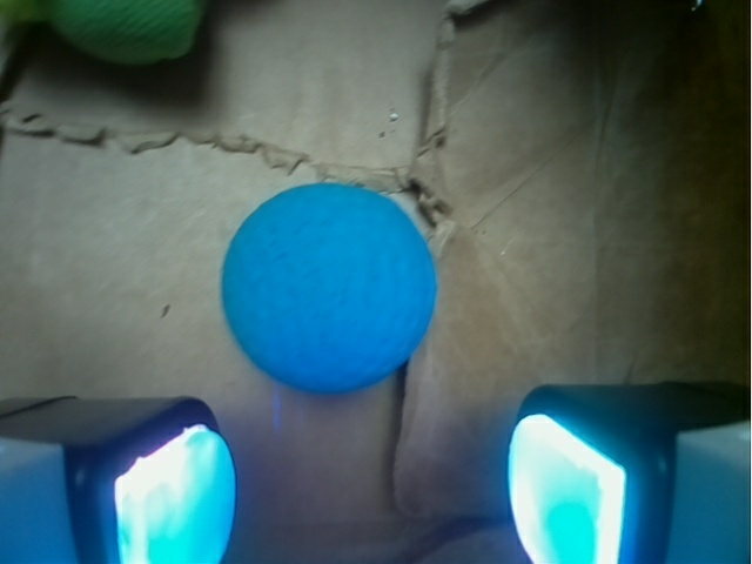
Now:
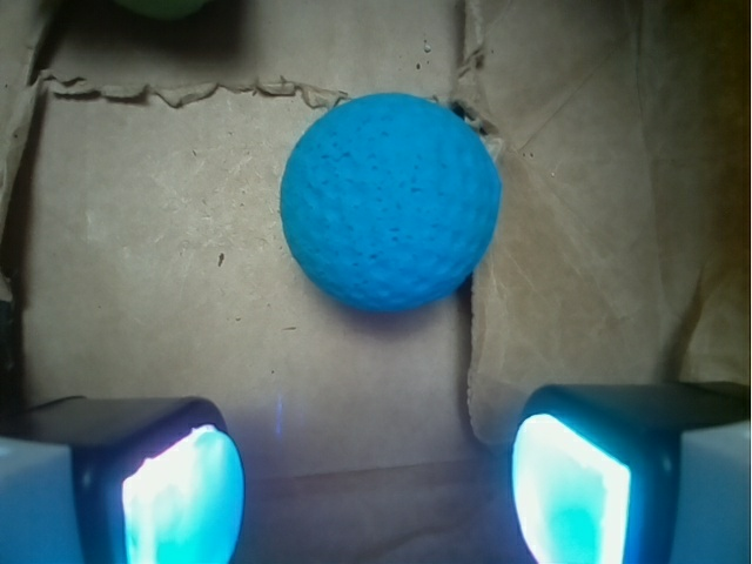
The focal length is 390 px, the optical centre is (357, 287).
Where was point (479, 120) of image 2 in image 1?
[435, 198]
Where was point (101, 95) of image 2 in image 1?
[57, 135]
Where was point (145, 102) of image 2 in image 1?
[101, 145]
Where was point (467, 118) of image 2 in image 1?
[423, 195]
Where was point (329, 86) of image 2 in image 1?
[291, 146]
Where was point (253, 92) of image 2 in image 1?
[213, 145]
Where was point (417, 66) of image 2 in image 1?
[381, 134]
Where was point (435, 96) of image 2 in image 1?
[395, 169]
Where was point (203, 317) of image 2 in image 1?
[142, 369]
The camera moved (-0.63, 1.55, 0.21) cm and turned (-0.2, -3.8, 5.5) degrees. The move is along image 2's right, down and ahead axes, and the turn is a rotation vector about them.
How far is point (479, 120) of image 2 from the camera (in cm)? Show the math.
In image 1: (435, 198)
Lens distortion: small
Without the rotation = (435, 198) rotated by (0.2, 3.8, -5.5) degrees = (453, 187)
Parallax in y = 187 - 120 = 67 px
Pixels from centre = 187 - 287 = -100 px
Depth = (focal length * move down - pixels from centre * move ahead) / parallax = (390 * 1.55 - (-100) * 0.21) / 67 = (604.5 - (-21)) / 67 = 625.5 / 67 = 9.3 cm
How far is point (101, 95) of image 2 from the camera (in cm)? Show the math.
In image 1: (57, 135)
Lens distortion: too large to triangulate
Depth by eye: about 8.5 cm
